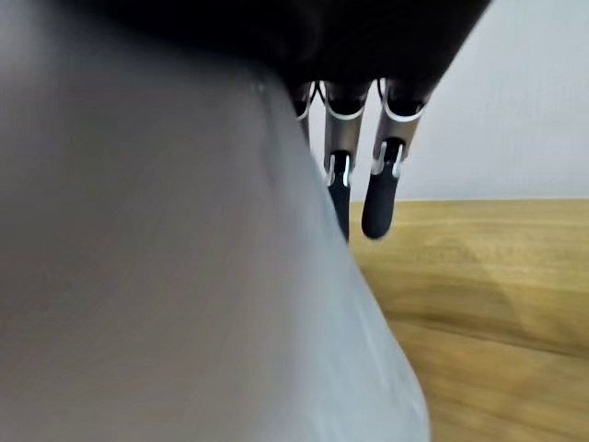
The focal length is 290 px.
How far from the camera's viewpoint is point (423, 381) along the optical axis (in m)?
0.16

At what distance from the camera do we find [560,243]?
168 millimetres

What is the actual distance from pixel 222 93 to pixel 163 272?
43 mm

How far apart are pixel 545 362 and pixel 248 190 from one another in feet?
0.57

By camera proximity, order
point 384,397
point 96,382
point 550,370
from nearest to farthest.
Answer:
point 96,382, point 384,397, point 550,370

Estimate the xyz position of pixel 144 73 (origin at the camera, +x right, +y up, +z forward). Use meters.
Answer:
(-0.029, 0.035, 0.063)

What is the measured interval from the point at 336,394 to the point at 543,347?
128mm

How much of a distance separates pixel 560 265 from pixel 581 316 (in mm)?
30

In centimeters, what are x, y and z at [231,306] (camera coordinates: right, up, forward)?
(-1.2, -1.8, 7.3)

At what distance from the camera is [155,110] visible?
6.5cm

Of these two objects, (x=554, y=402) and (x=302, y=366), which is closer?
(x=302, y=366)

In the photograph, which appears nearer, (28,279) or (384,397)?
(28,279)

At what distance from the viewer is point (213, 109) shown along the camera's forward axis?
65 mm

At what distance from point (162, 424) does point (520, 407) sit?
0.16 meters

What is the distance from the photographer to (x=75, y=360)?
2.42 inches

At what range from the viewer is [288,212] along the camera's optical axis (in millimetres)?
81

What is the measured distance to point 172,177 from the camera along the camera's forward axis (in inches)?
2.65

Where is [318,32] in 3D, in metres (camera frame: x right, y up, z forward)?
(0.007, 0.036, 0.052)

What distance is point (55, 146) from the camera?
65mm

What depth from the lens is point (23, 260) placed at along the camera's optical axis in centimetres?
6.2

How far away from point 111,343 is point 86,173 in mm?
38

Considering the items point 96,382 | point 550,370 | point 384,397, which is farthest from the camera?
point 550,370
